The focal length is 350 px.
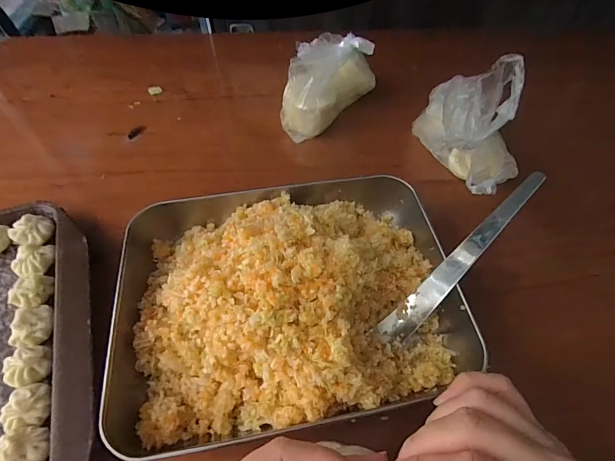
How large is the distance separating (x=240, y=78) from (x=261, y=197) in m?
0.275

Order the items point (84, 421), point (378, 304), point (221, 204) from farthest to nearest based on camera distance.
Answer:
1. point (221, 204)
2. point (378, 304)
3. point (84, 421)

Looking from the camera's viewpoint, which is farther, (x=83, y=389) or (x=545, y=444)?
(x=83, y=389)

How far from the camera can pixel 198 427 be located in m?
0.245

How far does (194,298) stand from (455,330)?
0.668 feet

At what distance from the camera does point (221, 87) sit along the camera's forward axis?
0.508 meters

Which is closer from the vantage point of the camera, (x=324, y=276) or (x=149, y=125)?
(x=324, y=276)

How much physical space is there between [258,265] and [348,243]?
66 mm

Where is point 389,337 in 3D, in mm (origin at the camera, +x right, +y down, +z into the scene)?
(66, 85, 279)

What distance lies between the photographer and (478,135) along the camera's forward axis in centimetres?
28.0

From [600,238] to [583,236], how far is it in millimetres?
15

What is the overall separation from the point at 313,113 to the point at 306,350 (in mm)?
270

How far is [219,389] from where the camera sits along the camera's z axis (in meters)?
0.246

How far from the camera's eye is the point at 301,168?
44.5cm

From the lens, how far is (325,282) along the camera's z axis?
0.248 m

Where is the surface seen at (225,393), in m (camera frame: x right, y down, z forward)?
(-0.055, 0.111, 0.243)

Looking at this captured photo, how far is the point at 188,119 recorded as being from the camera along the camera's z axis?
463 mm

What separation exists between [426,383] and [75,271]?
289 mm

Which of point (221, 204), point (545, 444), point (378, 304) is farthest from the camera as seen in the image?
point (221, 204)

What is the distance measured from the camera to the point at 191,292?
255 millimetres

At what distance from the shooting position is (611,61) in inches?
37.82

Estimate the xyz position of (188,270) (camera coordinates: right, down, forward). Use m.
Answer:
(-0.087, 0.029, 0.264)
